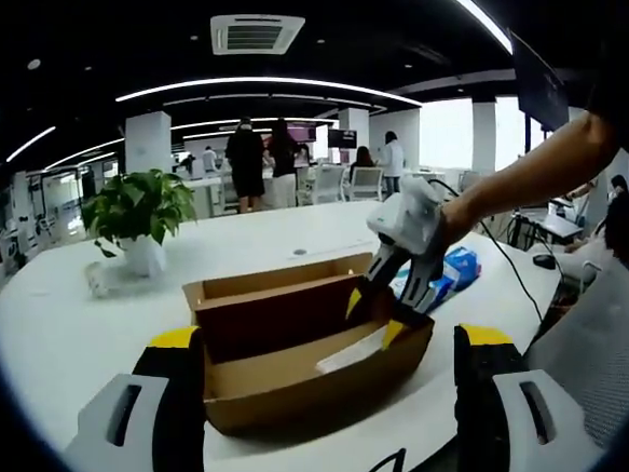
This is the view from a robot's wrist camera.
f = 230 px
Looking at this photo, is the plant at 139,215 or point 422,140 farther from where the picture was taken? point 422,140
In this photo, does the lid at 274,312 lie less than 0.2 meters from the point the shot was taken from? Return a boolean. False
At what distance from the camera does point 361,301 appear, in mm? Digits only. 307
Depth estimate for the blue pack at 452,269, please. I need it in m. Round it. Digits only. 0.45
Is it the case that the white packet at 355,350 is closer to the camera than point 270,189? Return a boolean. True
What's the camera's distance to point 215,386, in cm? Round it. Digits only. 25
